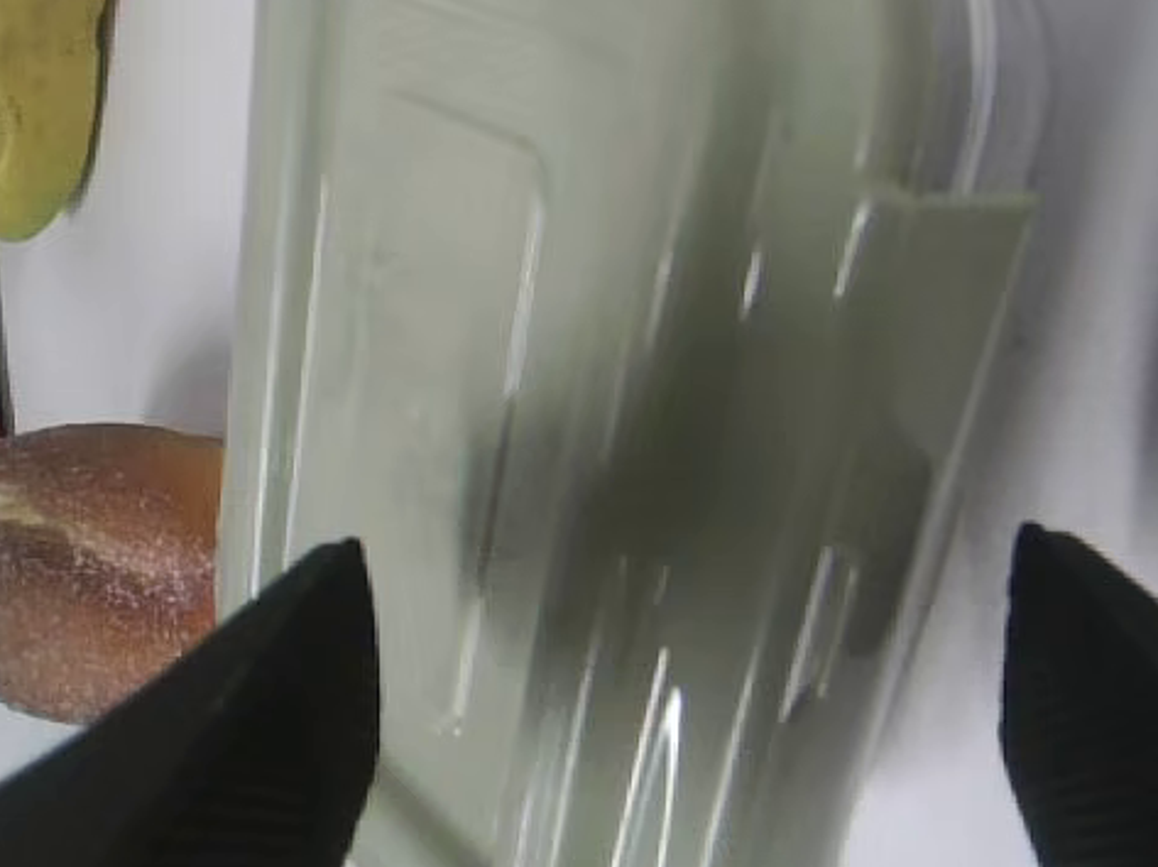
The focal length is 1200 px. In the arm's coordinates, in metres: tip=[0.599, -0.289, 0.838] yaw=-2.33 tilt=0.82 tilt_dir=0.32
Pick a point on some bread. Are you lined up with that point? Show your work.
Bread: at (79, 554)
Where the gripper would land if lowered straight down: (686, 615)
Error right in the image ≈ -0.168 m
Error up in the image ≈ -0.022 m, ignoring height (the point only appears above the landing spot because of the viewpoint)
Image right, in the arm's axes = (cos(yaw), sin(yaw)) = (cos(-2.33), sin(-2.33)) = (-0.688, -0.725)
Image up, in the arm's axes = (-sin(yaw), cos(yaw)) = (0.725, -0.688)
Move = error right × image right + error up × image up = -0.168 × (-0.688, -0.725) + (-0.022) × (0.725, -0.688) = (0.100, 0.137) m
Goal = tip + move = (0.599, -0.289) + (0.100, 0.137) = (0.699, -0.152) m
Length of the move = √(0.100² + 0.137²) = 0.170 m
Lined up (within 0.02 m)? 0.170 ≥ 0.02, so no
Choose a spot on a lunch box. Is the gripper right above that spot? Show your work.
Lunch box: at (593, 385)
Where the gripper would land if lowered straight down: (686, 615)
Error right in the image ≈ -0.002 m
Error up in the image ≈ 0.024 m
Image right, in the arm's axes = (cos(yaw), sin(yaw)) = (cos(-2.33), sin(-2.33)) = (-0.688, -0.725)
Image up, in the arm's axes = (-sin(yaw), cos(yaw)) = (0.725, -0.688)
Move = error right × image right + error up × image up = -0.002 × (-0.688, -0.725) + 0.024 × (0.725, -0.688) = (0.019, -0.015) m
Goal = tip + move = (0.599, -0.289) + (0.019, -0.015) = (0.618, -0.304) m
Length of the move = √(0.019² + (-0.015)²) = 0.024 m
Lined up (within 0.02 m)? 0.024 ≥ 0.02, so no
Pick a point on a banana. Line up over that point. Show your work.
Banana: at (20, 15)
Where the gripper would land if lowered straight down: (686, 615)
Error right in the image ≈ -0.238 m
Error up in the image ≈ 0.095 m
Image right, in the arm's axes = (cos(yaw), sin(yaw)) = (cos(-2.33), sin(-2.33)) = (-0.688, -0.725)
Image up, in the arm's axes = (-sin(yaw), cos(yaw)) = (0.725, -0.688)
Move = error right × image right + error up × image up = -0.238 × (-0.688, -0.725) + 0.095 × (0.725, -0.688) = (0.233, 0.107) m
Goal = tip + move = (0.599, -0.289) + (0.233, 0.107) = (0.832, -0.182) m
Length of the move = √(0.233² + 0.107²) = 0.256 m
Lined up already (within 0.02 m)? 0.256 ≥ 0.02, so no
